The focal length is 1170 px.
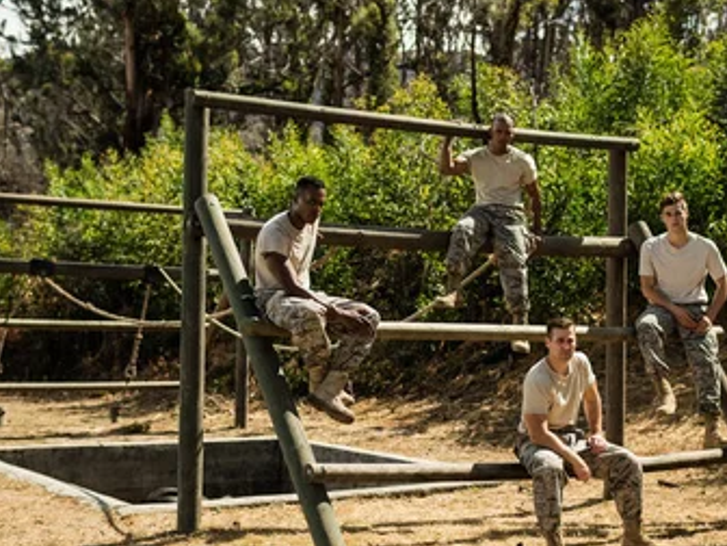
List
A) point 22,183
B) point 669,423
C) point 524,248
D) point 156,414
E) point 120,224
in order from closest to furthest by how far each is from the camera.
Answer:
point 524,248 < point 669,423 < point 156,414 < point 120,224 < point 22,183

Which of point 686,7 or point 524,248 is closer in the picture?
point 524,248

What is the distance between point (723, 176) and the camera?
11.5m

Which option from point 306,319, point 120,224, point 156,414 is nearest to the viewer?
point 306,319

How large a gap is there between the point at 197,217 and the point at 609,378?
286 cm

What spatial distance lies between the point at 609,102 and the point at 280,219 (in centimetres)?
839

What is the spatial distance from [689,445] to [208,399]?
711 cm

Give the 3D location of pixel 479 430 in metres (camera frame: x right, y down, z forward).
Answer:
(1.18, 1.59, 11.80)

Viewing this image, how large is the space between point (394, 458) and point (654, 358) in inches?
116

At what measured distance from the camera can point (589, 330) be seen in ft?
21.5

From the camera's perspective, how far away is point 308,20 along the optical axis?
3390 centimetres

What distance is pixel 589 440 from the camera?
19.3 ft

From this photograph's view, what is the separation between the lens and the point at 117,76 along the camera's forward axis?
39442 millimetres

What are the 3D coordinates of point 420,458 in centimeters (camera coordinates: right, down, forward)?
(47, 151, 952)

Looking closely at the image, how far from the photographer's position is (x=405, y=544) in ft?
19.9

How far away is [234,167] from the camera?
57.7 ft

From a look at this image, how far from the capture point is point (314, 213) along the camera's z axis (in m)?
6.08

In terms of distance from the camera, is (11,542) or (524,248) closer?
(11,542)

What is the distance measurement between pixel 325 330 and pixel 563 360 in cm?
119

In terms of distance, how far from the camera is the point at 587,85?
1377 centimetres

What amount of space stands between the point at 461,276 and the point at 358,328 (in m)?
1.40

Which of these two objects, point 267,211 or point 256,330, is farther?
point 267,211

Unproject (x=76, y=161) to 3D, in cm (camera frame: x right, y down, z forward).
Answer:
(-1006, -392, 4132)
